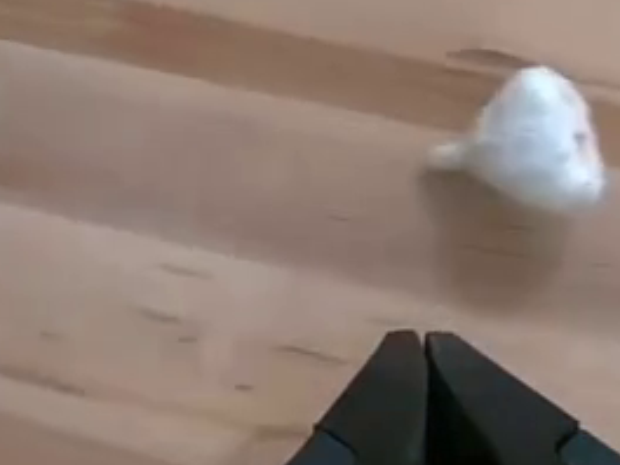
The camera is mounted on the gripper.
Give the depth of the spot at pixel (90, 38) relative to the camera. 20.8 centimeters.
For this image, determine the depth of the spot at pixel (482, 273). 19.1 centimeters.
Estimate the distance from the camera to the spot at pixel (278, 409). 19.9 centimeters.
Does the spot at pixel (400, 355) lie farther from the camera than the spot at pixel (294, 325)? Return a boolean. False
